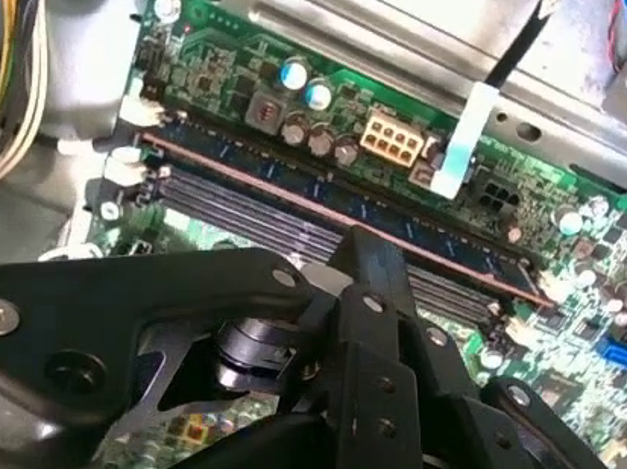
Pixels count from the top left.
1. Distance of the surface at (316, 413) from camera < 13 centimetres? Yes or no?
yes
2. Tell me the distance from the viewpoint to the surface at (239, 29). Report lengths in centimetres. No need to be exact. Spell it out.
nineteen centimetres
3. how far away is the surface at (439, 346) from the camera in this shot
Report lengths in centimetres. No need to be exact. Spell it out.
twelve centimetres
